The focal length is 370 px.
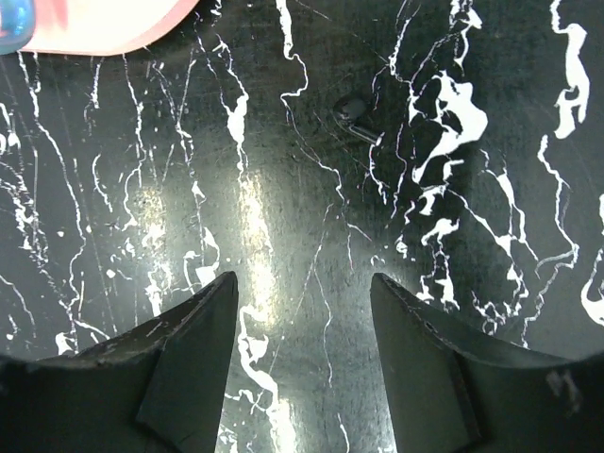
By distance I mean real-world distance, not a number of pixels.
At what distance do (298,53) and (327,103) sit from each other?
31 mm

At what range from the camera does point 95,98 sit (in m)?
0.240

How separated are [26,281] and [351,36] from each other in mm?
309

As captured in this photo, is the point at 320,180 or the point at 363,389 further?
the point at 363,389

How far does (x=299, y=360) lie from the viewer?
260 millimetres

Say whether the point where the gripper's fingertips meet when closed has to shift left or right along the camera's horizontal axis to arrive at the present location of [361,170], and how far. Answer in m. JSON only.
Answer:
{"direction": "right", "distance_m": 0.034}

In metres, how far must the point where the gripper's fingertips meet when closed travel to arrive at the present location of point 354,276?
0.091

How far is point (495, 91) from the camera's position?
0.188 meters

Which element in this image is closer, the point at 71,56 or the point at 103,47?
the point at 103,47

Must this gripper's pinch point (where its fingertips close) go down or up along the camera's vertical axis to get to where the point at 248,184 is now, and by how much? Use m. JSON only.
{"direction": "up", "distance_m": 0.048}

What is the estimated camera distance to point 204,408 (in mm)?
100

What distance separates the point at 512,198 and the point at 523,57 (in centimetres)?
7.1

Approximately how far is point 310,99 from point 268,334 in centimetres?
15.9

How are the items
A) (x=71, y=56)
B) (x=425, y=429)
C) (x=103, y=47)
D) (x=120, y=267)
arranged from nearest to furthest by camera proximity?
(x=425, y=429) → (x=103, y=47) → (x=71, y=56) → (x=120, y=267)

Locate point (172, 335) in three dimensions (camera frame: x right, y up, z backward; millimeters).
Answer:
(-30, -24, -84)

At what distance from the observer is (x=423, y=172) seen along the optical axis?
207 mm

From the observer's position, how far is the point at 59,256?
28.4 centimetres

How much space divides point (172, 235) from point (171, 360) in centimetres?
19.1

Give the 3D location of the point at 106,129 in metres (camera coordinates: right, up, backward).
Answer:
(-0.133, 0.067, -0.245)

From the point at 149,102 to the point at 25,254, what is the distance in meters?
0.170

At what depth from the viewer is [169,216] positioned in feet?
0.826

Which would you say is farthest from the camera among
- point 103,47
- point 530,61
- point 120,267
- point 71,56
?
point 120,267

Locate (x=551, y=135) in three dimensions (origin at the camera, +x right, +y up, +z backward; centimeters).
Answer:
(12.6, 4.9, -18.8)

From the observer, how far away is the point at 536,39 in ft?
0.584

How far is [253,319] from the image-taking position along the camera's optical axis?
10.21 inches

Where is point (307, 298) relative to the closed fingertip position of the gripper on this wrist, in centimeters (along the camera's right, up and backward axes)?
(0.3, -2.6, -9.6)
